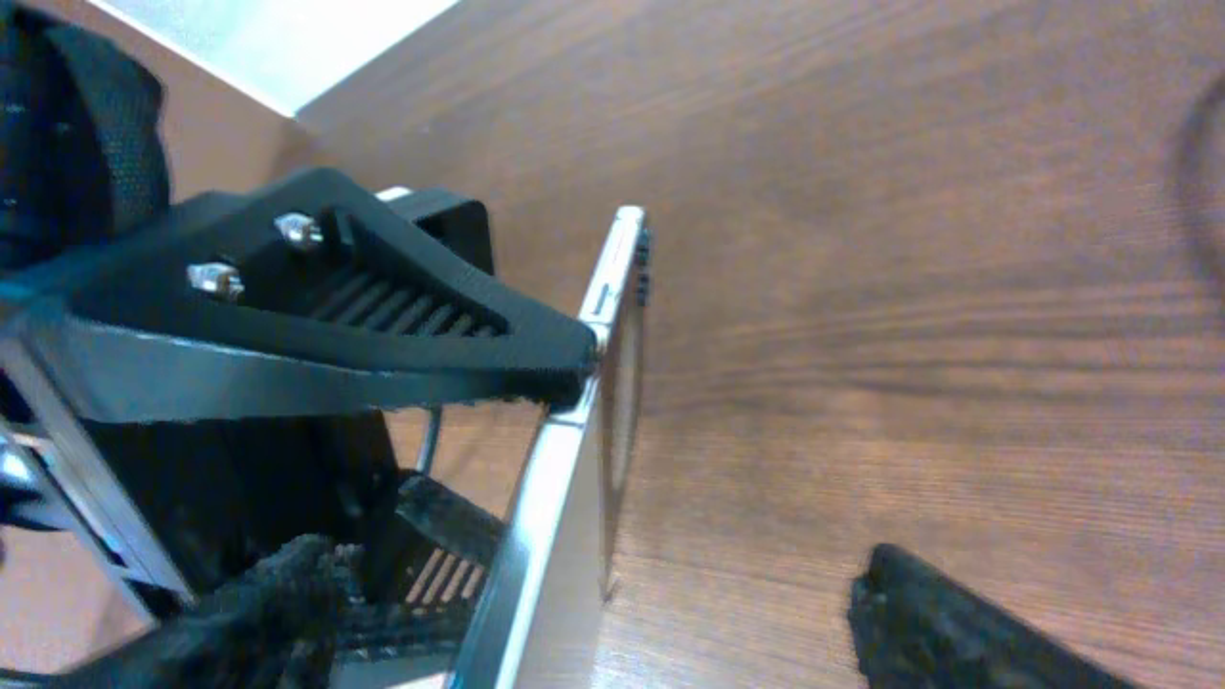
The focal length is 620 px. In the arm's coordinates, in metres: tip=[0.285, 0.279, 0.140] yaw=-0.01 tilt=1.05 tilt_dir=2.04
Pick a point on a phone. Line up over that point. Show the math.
Phone: at (565, 477)
Spot straight below the gripper: (605, 570)
Gap right in the image: about 0.001 m
Gap up in the image: about 0.012 m
Image right, in the arm's axes = (cos(yaw), sin(yaw)) = (cos(-0.01), sin(-0.01)) = (1.000, -0.010)
Image up, in the arm's axes = (-sin(yaw), cos(yaw)) = (0.010, 1.000)
Move = gap right * image right + gap up * image up = 0.001 * (1.000, -0.010) + 0.012 * (0.010, 1.000) = (0.001, 0.012) m
Goal = tip + move = (0.285, 0.279) + (0.001, 0.012) = (0.286, 0.291) m
Distance to move = sqrt(0.001^2 + 0.012^2) = 0.012 m
Lined up before the move (within 0.02 m)? 0.012 < 0.02, so yes
